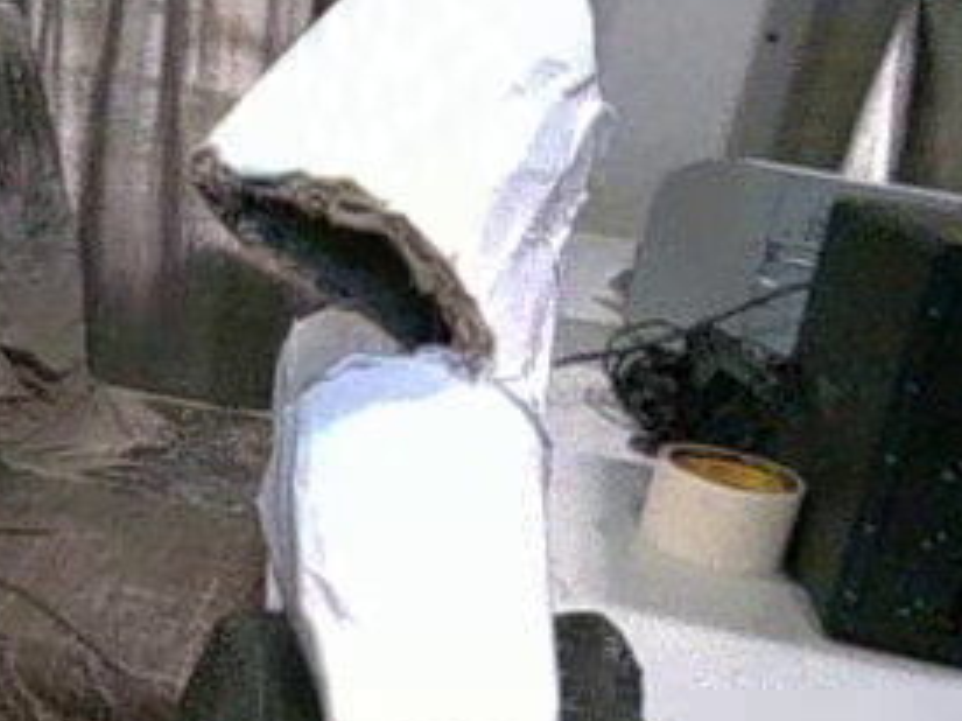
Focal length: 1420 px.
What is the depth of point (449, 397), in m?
0.08
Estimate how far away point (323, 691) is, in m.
0.07
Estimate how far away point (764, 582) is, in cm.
74.8
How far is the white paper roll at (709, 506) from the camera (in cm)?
74.3
